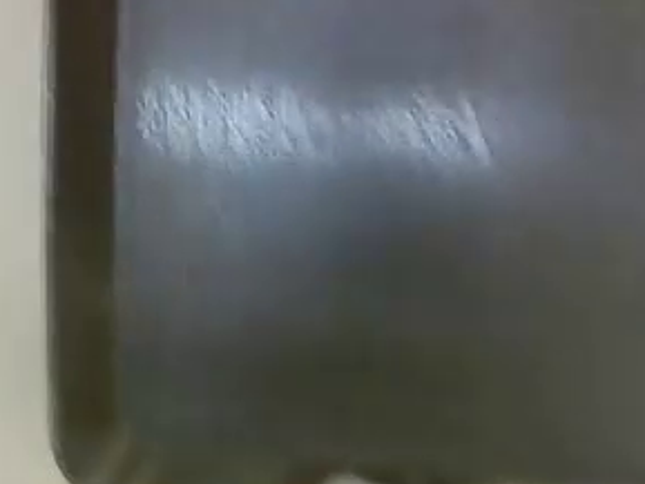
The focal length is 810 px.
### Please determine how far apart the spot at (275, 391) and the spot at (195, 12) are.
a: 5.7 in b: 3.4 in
a

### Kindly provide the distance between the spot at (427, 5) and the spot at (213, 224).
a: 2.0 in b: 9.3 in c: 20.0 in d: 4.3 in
d

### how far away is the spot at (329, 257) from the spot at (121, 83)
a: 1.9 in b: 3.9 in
b

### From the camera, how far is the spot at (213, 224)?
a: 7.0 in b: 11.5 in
b

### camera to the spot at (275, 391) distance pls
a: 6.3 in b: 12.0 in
b

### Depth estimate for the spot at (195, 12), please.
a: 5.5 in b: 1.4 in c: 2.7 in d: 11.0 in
d

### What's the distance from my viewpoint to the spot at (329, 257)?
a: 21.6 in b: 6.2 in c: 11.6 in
c

